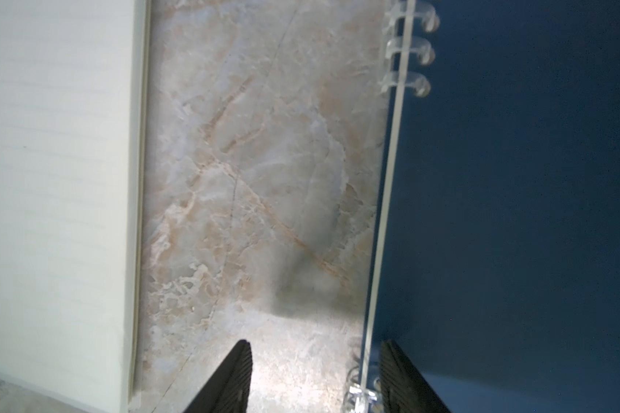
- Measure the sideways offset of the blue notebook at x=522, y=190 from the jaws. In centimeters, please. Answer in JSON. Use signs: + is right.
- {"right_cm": 7.3}
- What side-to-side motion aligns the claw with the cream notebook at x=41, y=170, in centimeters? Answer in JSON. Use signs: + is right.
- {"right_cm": -13.2}
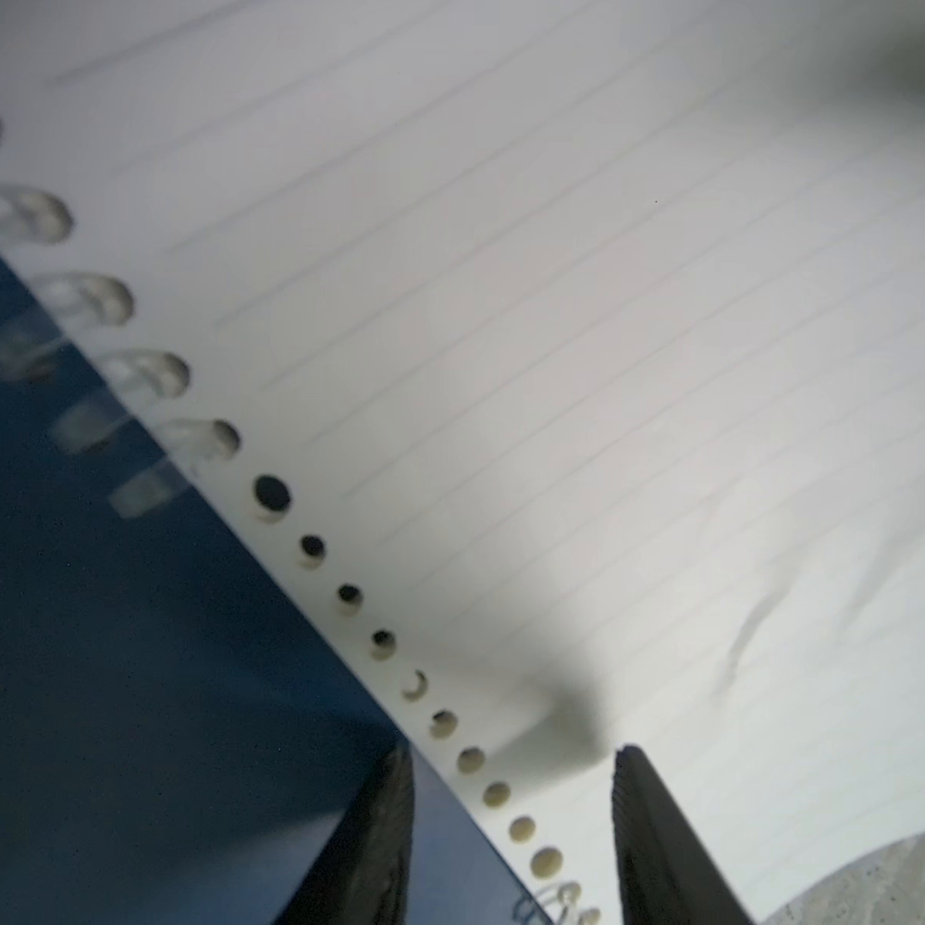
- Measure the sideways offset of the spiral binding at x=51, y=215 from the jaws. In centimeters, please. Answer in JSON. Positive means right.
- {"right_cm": -5.9}
